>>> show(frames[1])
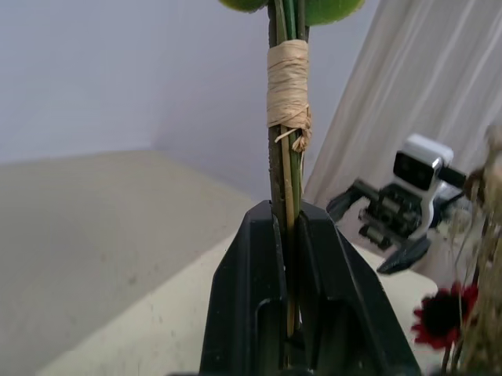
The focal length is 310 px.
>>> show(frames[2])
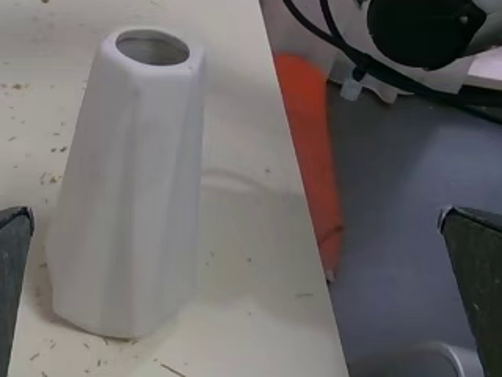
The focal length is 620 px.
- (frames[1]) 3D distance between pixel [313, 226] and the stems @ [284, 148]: 2.2 centimeters
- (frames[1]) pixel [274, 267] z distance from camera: 6.5 centimeters
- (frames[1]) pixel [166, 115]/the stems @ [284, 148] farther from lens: pixel [166, 115]
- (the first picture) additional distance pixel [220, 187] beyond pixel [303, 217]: 71.8 centimeters
